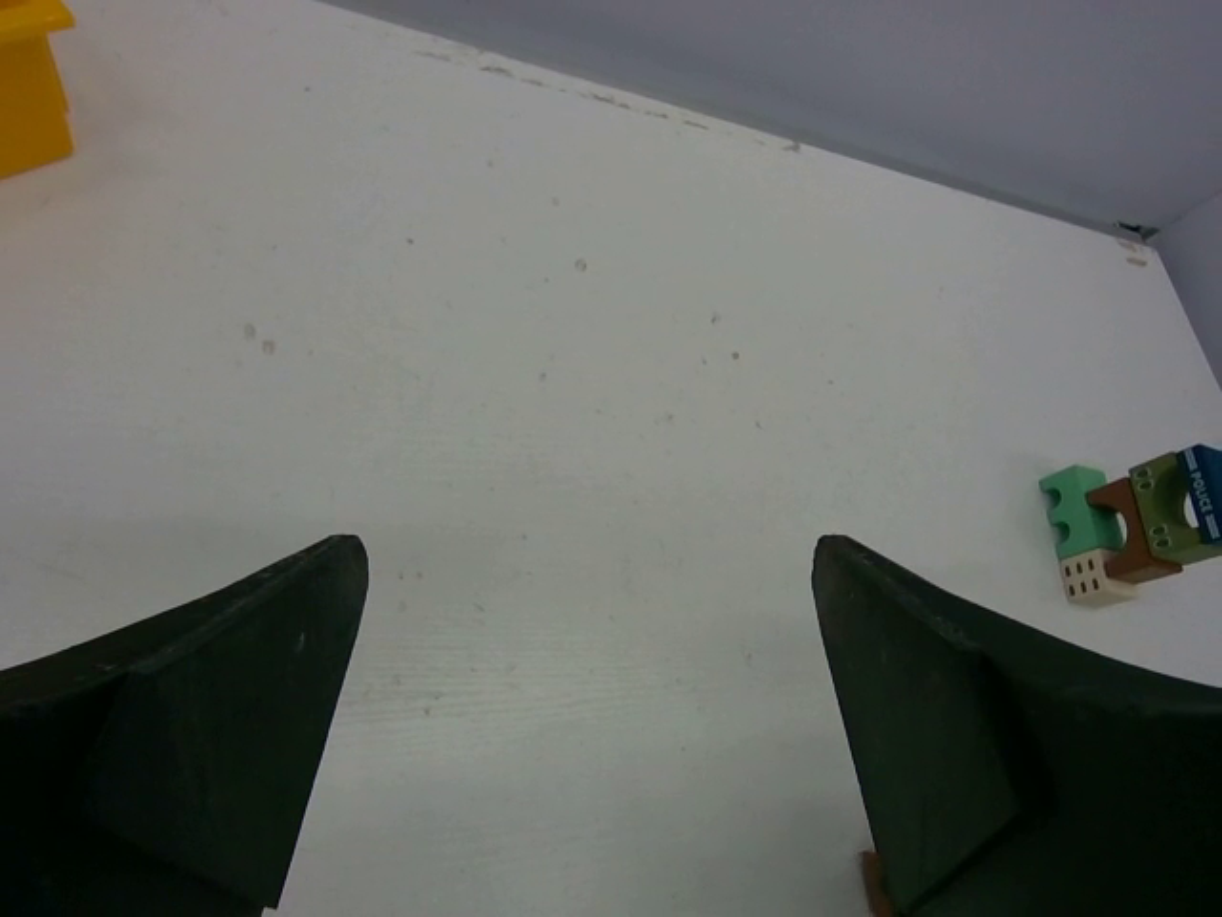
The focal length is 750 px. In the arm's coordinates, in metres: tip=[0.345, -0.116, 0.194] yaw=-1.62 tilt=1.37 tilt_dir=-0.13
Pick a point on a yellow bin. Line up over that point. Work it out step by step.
Yellow bin: pixel (35, 138)
Where the gripper would land: (425, 741)
Error right in the picture ≈ -0.208 m
Error up in the picture ≈ 0.239 m
Picture right, in the arm's axes = (cos(yaw), sin(yaw)) = (cos(-1.62), sin(-1.62)) = (-0.049, -0.999)
Picture up, in the arm's axes = (-sin(yaw), cos(yaw)) = (0.999, -0.049)
Move = error right × picture right + error up × picture up = -0.208 × (-0.049, -0.999) + 0.239 × (0.999, -0.049) = (0.249, 0.196) m
Goal = tip + move = (0.345, -0.116) + (0.249, 0.196) = (0.594, 0.080) m
Length of the move = √(0.249² + 0.196²) = 0.317 m
Lined up before the move (within 0.02 m)? 0.317 ≥ 0.02, so no
